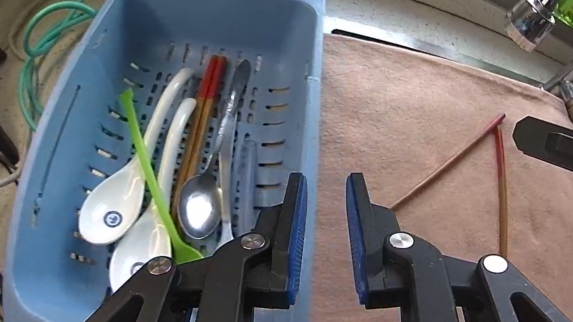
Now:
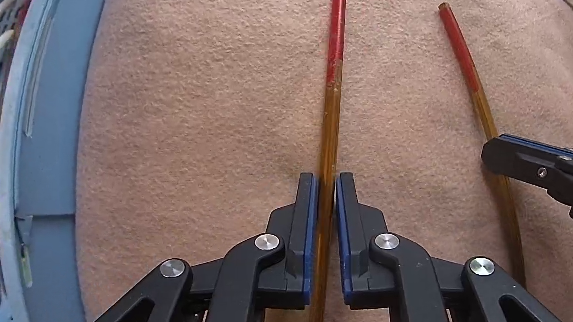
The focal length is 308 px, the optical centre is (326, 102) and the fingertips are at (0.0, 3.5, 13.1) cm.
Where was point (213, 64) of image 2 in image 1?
[382, 170]
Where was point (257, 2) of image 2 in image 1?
[402, 133]
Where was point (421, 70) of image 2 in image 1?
[482, 182]
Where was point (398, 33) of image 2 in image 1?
[472, 158]
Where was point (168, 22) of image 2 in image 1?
[354, 138]
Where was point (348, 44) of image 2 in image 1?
[448, 164]
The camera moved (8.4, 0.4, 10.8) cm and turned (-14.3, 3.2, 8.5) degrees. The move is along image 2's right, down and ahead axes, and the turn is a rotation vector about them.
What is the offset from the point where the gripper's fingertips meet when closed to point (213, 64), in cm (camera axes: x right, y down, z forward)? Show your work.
Match in image 1: (382, 170)
Lens distortion: small
Corrected for the turn = (382, 170) rotated by (14.3, -3.2, -8.5) degrees = (367, 85)
Parallax in x = 367 − 213 = 154 px
Pixels from centre = 367 − 326 = 41 px
Depth = (focal length × move right − pixels from centre × move ahead) ÷ parallax = (308 × 8.4 − 41 × 10.8) ÷ 154 = (2587.2 − 442.8) ÷ 154 = 2144.4 ÷ 154 = 13.9 cm
Right of the camera ≈ -5.4 cm
Down from the camera ≈ -1.9 cm
From the fingertips = (right, down, depth) − fingertips = (-5.4, -1.9, 13.9) − (0.0, 3.5, 13.1) = (-5.4, -5.4, 0.8) cm
Between the fingers? no
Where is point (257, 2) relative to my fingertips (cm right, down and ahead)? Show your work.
Match in image 1: (402, 133)
Lens distortion: small
Corrected for the turn = (402, 133) rotated by (14.3, -3.2, -8.5) degrees = (383, 46)
Parallax in x = 383 − 257 = 126 px
Pixels from centre = 383 − 326 = 57 px
Depth = (focal length × move right − pixels from centre × move ahead) ÷ parallax = (308 × 8.4 − 57 × 10.8) ÷ 126 = (2587.2 − 615.6) ÷ 126 = 1971.6 ÷ 126 = 15.6 cm
Right of the camera ≈ -3.7 cm
Down from the camera ≈ -5.4 cm
From the fingertips = (right, down, depth) − fingertips = (-3.7, -5.4, 15.6) − (0.0, 3.5, 13.1) = (-3.7, -8.9, 2.5) cm
Between the fingers? no
